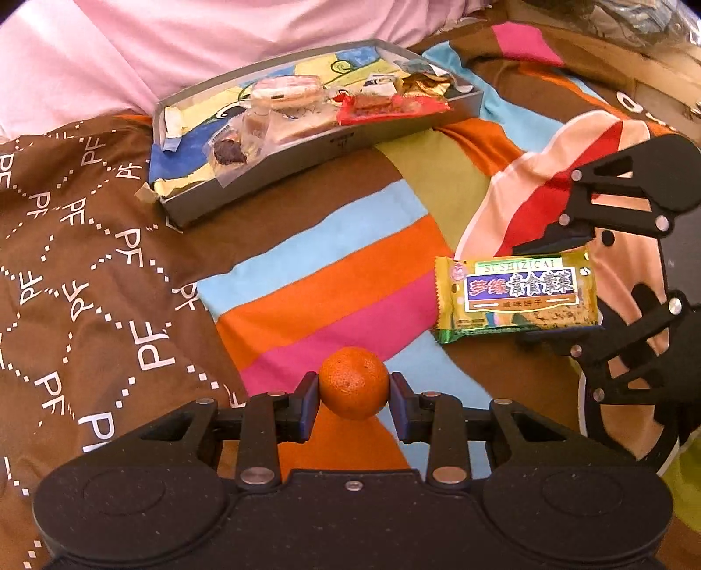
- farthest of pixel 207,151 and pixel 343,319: pixel 207,151
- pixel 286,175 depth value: 27 cm
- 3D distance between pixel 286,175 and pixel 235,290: 12 cm
